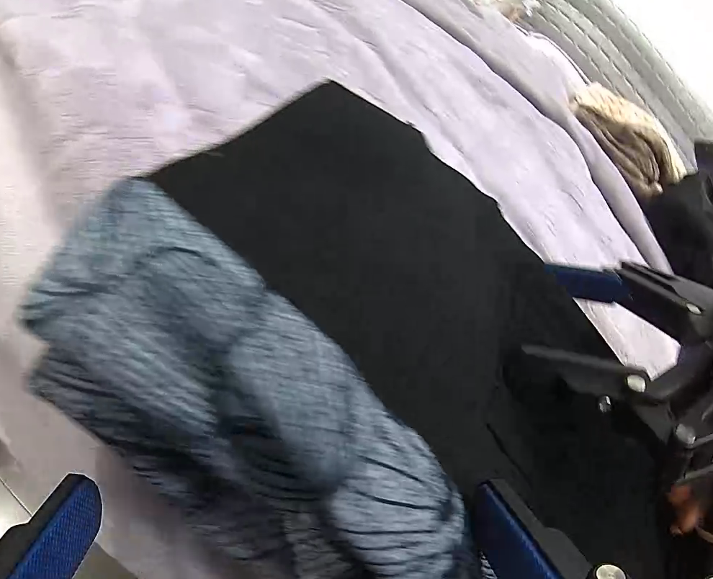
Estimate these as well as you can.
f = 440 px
I want to know how far the spot at pixel (147, 82) is from the camera. Answer in inches. Just the number. Answer: 4.8
How much extra depth does the spot at pixel (474, 60) have over the spot at pixel (444, 82)? Answer in inches. Just the number. Answer: 4.2
Which sits in front relative to the camera, the spot at pixel (639, 333) or the spot at pixel (481, 516)? Answer: spot at pixel (481, 516)
